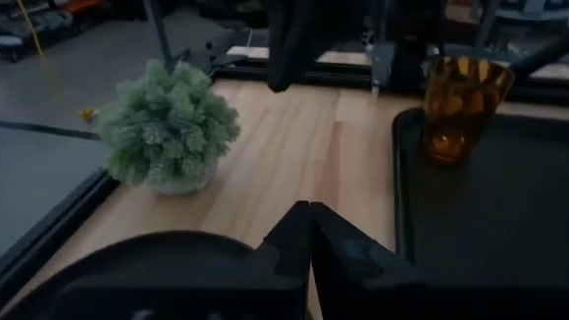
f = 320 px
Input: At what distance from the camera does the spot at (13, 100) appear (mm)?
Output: Looks like 2636 millimetres.
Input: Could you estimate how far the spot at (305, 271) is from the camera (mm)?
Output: Somewhere near 62 millimetres.
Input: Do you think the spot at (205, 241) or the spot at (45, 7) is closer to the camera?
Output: The spot at (205, 241) sits closer.
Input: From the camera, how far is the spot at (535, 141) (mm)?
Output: 440 millimetres, roughly.
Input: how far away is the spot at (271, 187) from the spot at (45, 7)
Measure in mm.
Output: ~4593 millimetres
